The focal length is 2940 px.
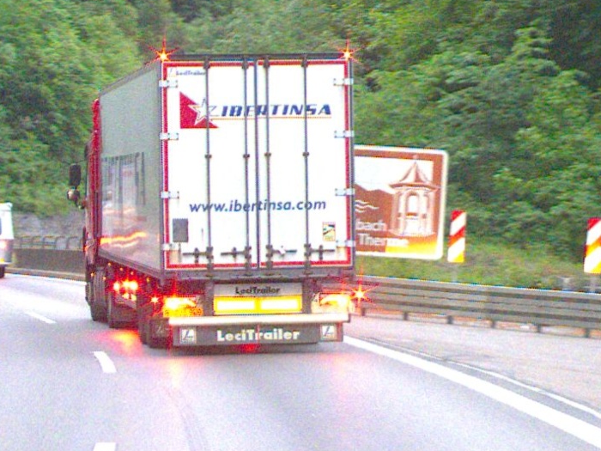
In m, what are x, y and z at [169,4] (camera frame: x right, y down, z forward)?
(-1.65, -2.77, 37.39)

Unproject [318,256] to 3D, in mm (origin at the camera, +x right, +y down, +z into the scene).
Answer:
(223, 387, 37559)

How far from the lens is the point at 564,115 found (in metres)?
74.9

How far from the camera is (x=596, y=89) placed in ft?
246

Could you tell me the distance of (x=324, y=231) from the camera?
123ft

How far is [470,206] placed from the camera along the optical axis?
213 ft

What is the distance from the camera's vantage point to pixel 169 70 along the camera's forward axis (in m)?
40.9

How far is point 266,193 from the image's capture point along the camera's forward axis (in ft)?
123

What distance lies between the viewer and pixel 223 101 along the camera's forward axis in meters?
37.4

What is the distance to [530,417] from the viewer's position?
81.3 ft

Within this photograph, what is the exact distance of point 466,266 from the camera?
6763 centimetres

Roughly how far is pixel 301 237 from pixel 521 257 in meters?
32.3

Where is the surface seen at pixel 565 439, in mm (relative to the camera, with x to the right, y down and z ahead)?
(2011, 1609, 22250)
